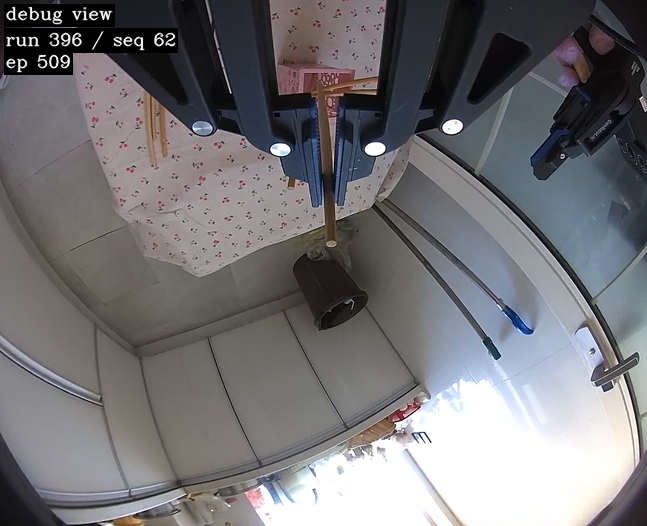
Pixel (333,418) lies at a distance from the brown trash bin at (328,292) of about 55 cm.
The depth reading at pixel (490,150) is 39 cm.
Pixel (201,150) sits 33 cm from the camera.
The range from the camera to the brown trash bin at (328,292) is 98 cm.
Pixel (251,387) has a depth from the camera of 94 cm.
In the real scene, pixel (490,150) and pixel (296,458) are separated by 118 cm, point to point.
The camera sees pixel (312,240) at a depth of 103 cm.
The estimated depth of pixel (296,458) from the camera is 76 cm.
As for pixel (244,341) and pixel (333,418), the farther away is pixel (244,341).
